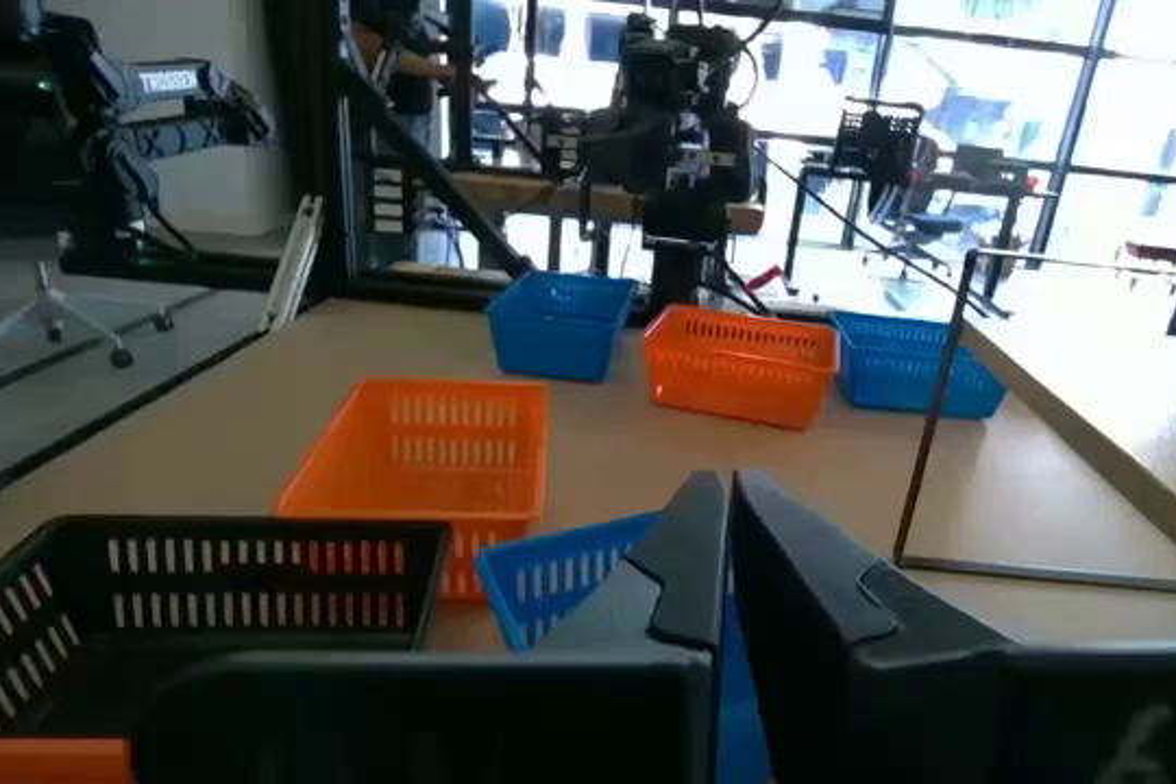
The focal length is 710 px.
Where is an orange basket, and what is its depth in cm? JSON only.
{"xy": [739, 366], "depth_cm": 61.2}
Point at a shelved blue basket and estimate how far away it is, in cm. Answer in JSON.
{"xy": [541, 573], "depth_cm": 31.9}
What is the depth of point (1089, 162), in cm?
298.1
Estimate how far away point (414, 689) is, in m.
0.033
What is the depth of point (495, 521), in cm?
33.2
